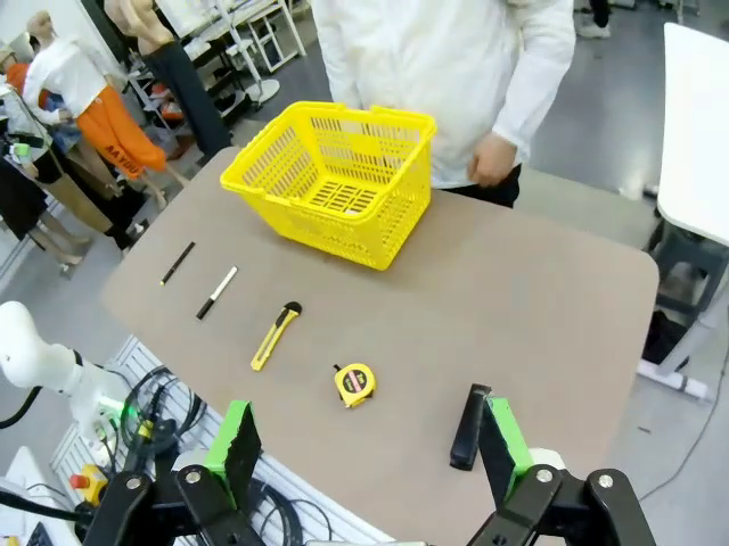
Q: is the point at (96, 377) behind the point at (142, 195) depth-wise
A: No
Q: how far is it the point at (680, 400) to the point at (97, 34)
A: Roughly 4.96 m
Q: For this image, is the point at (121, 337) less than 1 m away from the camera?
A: No
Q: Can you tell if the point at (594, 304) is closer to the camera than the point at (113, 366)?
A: Yes
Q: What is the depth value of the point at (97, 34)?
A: Roughly 2.82 m
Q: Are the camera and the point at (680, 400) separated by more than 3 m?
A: No
